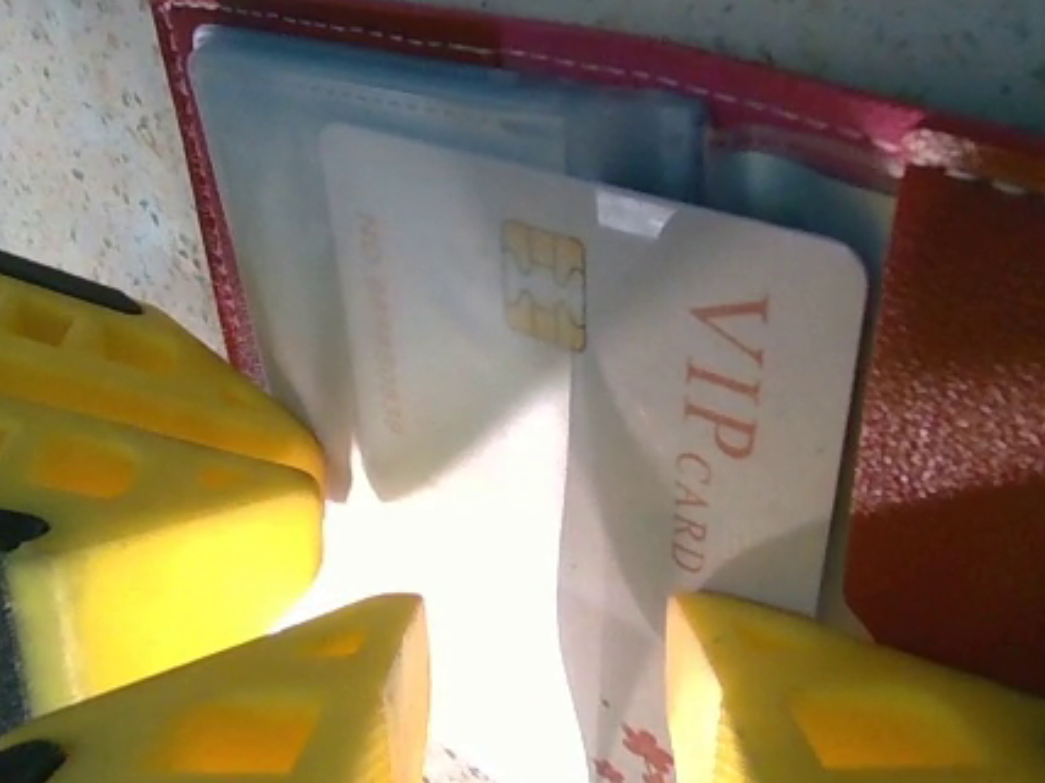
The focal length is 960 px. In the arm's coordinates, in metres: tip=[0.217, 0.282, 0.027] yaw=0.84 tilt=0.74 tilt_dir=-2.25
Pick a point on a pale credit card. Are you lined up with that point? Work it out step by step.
Pale credit card: at (555, 425)
Spot straight below the gripper: (606, 587)
Error right in the image ≈ -0.007 m
Error up in the image ≈ 0.018 m
Image right, in the arm's axes = (cos(yaw), sin(yaw)) = (cos(0.84), sin(0.84)) = (0.667, 0.745)
Image up, in the arm's axes = (-sin(yaw), cos(yaw)) = (-0.745, 0.667)
Move = error right × image right + error up × image up = -0.007 × (0.667, 0.745) + 0.018 × (-0.745, 0.667) = (-0.018, 0.007) m
New position = tip + move = (0.217, 0.282) + (-0.018, 0.007) = (0.199, 0.289) m
Length of the move = √((-0.018)² + 0.007²) = 0.019 m
Lined up (within 0.02 m)? 0.019 < 0.02, so yes
